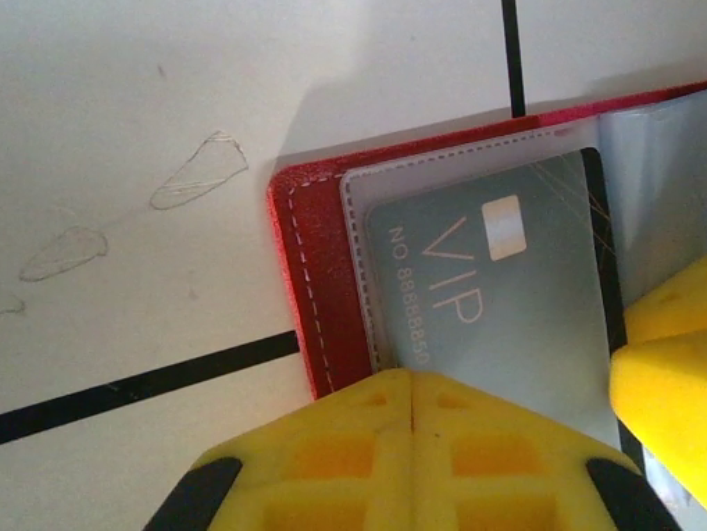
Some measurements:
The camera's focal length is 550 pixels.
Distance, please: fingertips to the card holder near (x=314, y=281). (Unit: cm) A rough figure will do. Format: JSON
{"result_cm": 3}

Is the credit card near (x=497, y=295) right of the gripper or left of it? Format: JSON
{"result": "right"}

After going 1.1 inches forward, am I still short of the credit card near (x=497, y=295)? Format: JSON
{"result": false}

